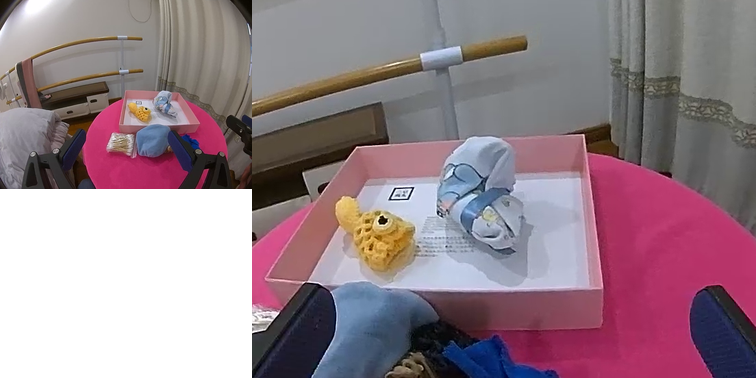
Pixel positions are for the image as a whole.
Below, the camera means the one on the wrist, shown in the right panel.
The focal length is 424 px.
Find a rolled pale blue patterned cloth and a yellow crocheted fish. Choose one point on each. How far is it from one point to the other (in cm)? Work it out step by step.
Rolled pale blue patterned cloth: at (480, 200), depth ≈ 38.3 cm
Yellow crocheted fish: at (378, 241), depth ≈ 38.3 cm
Offset in the image plane ≈ 10.5 cm
Depth offset = 38.3 - 38.3 = 0.0 cm
Distance = √(offset in the image plane² + depth offset²) = √(10.5² + 0.0²) = 10.5 cm
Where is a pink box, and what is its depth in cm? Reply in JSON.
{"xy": [445, 298], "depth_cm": 29.9}
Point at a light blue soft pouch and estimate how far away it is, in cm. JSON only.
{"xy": [365, 346], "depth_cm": 24.6}
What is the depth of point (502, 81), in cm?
174.8
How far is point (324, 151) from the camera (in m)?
1.27
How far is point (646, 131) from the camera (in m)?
1.54
